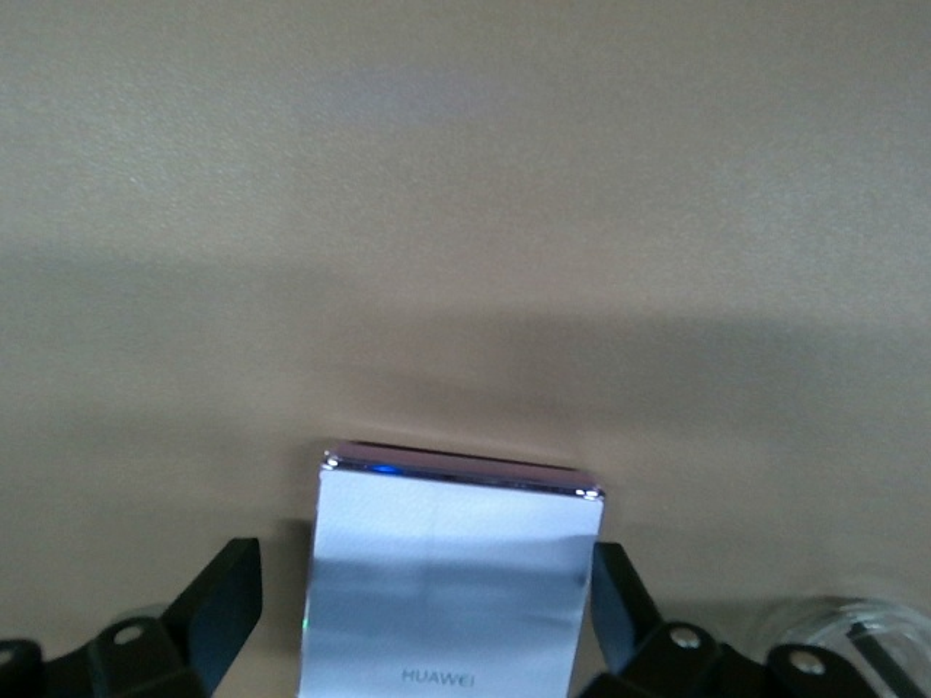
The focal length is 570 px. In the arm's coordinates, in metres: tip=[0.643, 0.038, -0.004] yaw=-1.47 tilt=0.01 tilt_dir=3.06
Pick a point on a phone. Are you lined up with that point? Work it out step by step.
Phone: at (451, 582)
Going straight down, the gripper lands at: (432, 556)
Offset right in the image ≈ 0.006 m
Offset up in the image ≈ -0.001 m
Image right, in the arm's axes = (cos(yaw), sin(yaw)) = (cos(-1.47), sin(-1.47)) = (0.101, -0.995)
Image up, in the arm's axes = (-sin(yaw), cos(yaw)) = (0.995, 0.101)
Move = offset right · image right + offset up · image up = 0.006 · (0.101, -0.995) + (-0.001) · (0.995, 0.101) = (0.000, -0.006) m
New position = tip + move = (0.643, 0.038) + (0.000, -0.006) = (0.643, 0.032) m
Length of the move = √(0.000² + (-0.006)²) = 0.006 m
Lined up (within 0.02 m)? 0.006 < 0.02, so yes
